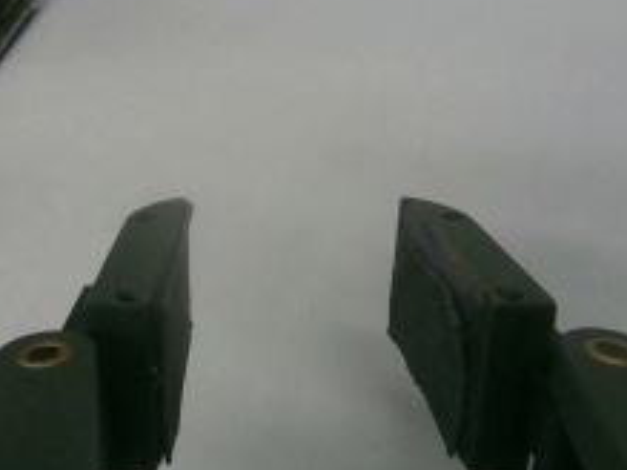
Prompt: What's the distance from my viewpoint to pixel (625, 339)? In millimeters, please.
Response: 75

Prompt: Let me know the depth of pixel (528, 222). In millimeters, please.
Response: 142

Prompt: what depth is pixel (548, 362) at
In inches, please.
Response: 3.0

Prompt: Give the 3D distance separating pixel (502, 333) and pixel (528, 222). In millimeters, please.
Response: 73

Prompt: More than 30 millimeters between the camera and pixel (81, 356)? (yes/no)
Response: Yes

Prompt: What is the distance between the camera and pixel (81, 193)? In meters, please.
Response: 0.181

